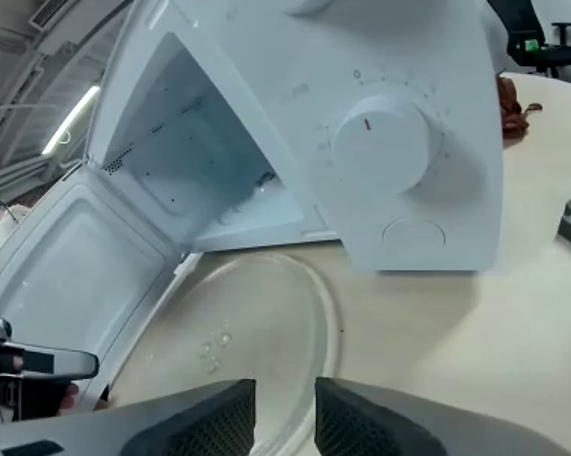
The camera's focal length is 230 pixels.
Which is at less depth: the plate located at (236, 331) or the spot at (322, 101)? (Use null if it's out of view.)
The spot at (322, 101)
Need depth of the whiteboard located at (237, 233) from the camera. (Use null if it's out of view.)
null
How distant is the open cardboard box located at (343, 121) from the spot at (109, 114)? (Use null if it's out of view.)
null
